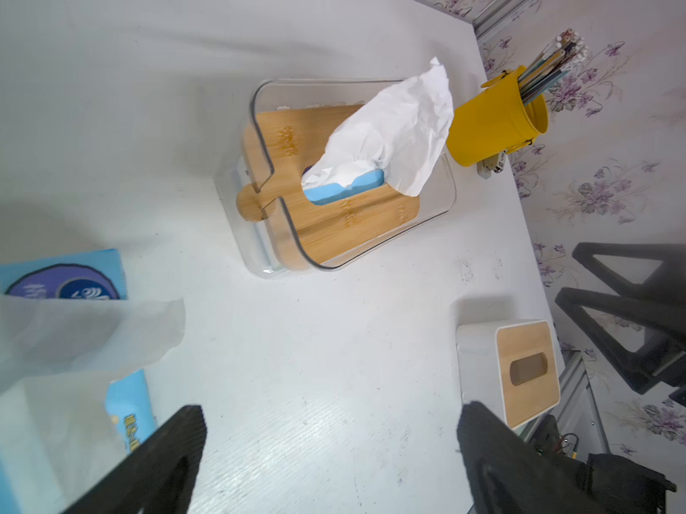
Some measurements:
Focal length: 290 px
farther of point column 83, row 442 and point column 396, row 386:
point column 396, row 386
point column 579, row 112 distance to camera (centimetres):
60.6
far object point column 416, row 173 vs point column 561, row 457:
point column 561, row 457
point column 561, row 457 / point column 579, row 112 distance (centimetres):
60.6
